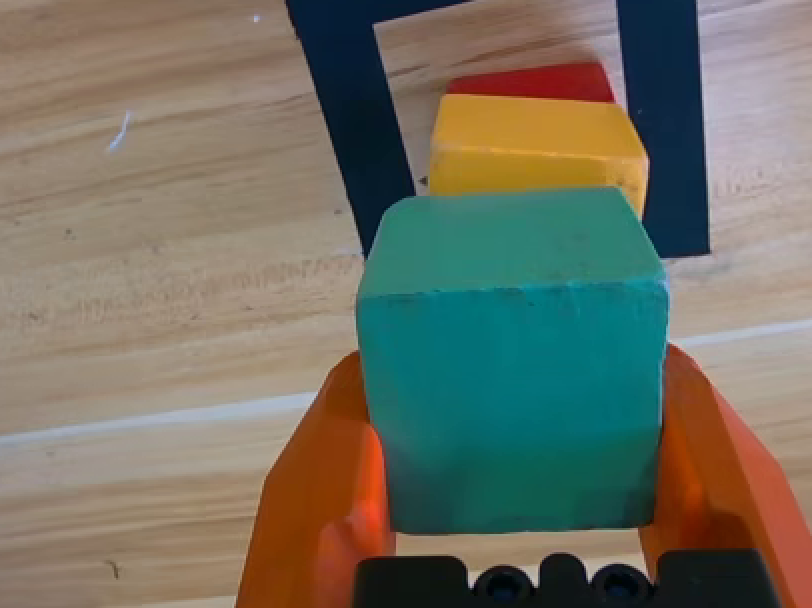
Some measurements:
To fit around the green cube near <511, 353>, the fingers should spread 0.040 m.
